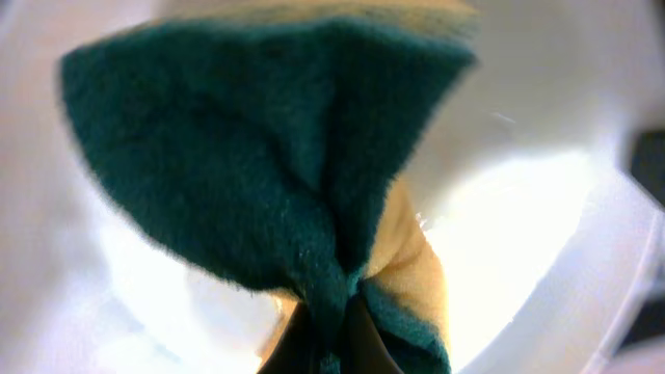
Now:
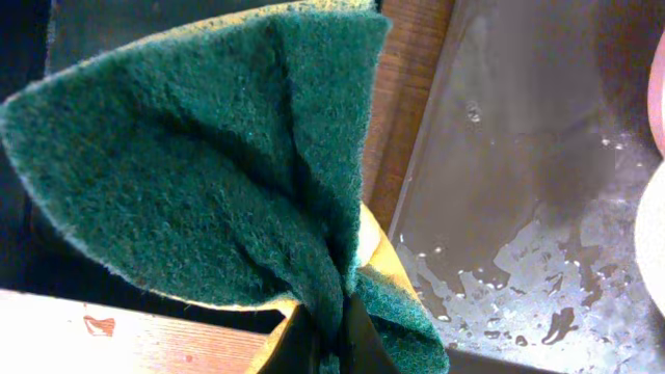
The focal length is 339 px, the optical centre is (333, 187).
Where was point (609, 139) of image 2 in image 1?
out of view
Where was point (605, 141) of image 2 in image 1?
out of view
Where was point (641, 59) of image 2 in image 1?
out of view
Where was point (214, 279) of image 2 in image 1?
moved
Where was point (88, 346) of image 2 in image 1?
out of view
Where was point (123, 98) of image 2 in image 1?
on the gripper
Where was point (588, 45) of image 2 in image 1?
out of view
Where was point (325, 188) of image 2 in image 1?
moved
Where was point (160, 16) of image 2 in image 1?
out of view
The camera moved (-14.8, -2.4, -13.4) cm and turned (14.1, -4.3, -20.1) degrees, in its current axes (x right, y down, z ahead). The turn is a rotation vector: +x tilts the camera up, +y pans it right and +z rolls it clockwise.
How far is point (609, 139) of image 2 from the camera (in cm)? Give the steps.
Same point in image 1: out of view, so can't triangulate
Estimated depth ≈ 22.6 cm
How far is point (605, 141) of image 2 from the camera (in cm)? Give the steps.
Same point in image 1: out of view, so can't triangulate
Estimated depth ≈ 22.7 cm
